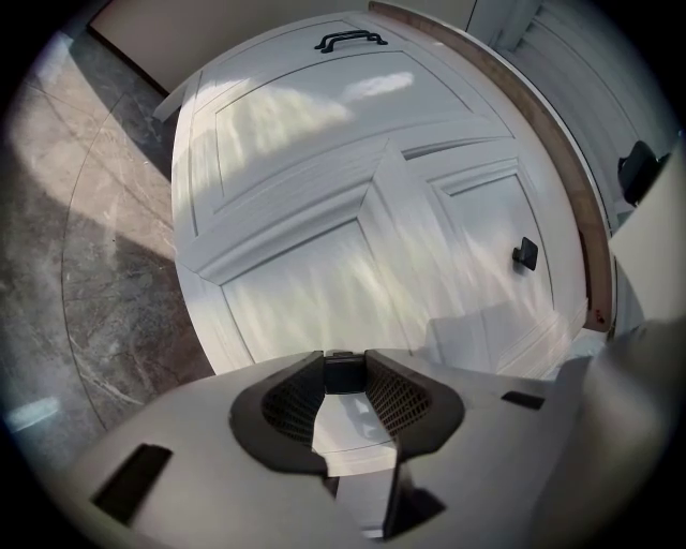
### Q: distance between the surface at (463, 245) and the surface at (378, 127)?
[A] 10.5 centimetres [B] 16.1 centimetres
[B]

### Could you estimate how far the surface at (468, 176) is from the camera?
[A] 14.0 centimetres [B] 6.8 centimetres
[A]

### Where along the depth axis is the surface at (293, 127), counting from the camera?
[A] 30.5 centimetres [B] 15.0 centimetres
[B]

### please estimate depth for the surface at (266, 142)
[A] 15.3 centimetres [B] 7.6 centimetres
[A]

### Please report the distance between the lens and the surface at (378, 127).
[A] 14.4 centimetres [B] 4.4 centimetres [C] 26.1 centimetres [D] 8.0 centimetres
[A]

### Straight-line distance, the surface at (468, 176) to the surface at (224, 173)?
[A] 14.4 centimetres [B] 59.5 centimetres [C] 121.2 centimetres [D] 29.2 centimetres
[D]

